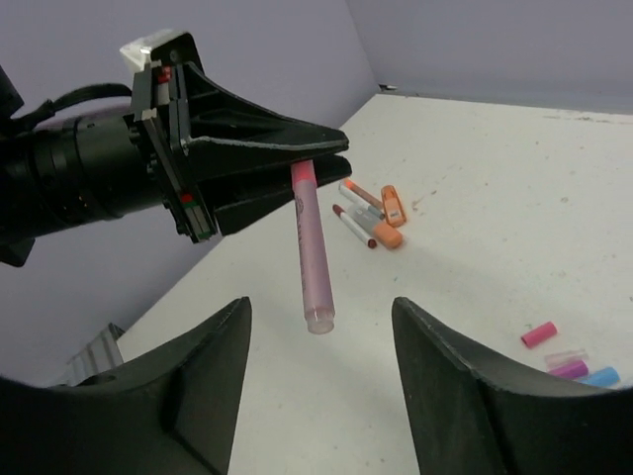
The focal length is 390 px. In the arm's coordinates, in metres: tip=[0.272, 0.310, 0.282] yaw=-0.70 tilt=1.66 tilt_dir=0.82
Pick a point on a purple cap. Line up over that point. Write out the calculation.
Purple cap: at (575, 370)
Spot straight below the gripper: (320, 290)
Error right in the picture ≈ 0.110 m
Error up in the picture ≈ 0.062 m (as if seen from straight overhead; perspective puts the point's pixel below the landing spot)
Picture right, in the arm's axes = (cos(yaw), sin(yaw)) = (cos(-0.70), sin(-0.70)) = (0.765, -0.644)
Picture up, in the arm's axes = (-sin(yaw), cos(yaw)) = (0.644, 0.765)
Move = error right × picture right + error up × picture up = 0.110 × (0.765, -0.644) + 0.062 × (0.644, 0.765) = (0.124, -0.023) m
New position = tip + move = (0.272, 0.310) + (0.124, -0.023) = (0.396, 0.287) m
Distance to move = √(0.124² + (-0.023)²) = 0.126 m
Lined up to begin with (within 0.02 m)? 0.126 ≥ 0.02, so no
